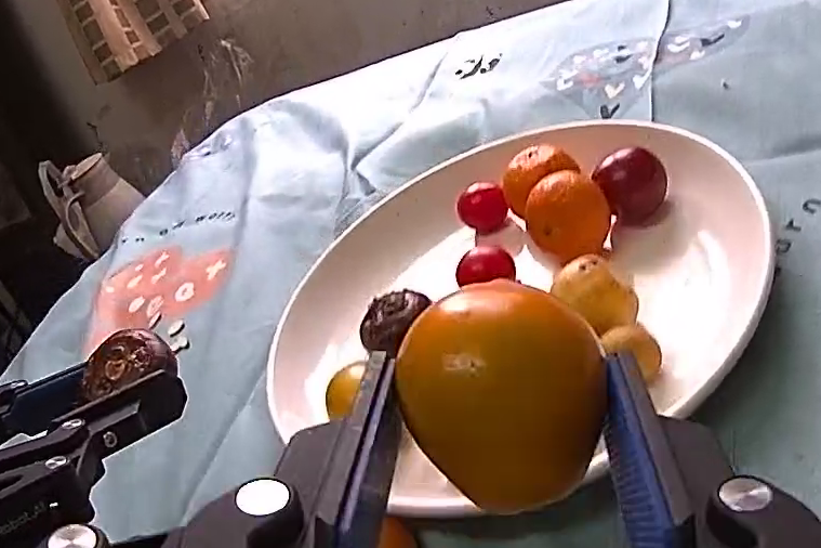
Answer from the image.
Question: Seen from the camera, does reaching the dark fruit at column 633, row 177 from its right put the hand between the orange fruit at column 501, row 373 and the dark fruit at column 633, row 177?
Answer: no

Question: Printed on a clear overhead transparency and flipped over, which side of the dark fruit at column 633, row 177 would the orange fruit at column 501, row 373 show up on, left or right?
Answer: right

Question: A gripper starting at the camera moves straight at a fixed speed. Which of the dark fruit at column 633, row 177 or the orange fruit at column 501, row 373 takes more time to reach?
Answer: the dark fruit

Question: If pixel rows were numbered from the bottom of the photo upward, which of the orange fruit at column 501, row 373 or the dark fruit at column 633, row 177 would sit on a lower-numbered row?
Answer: the orange fruit

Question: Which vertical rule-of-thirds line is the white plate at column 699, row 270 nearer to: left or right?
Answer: right

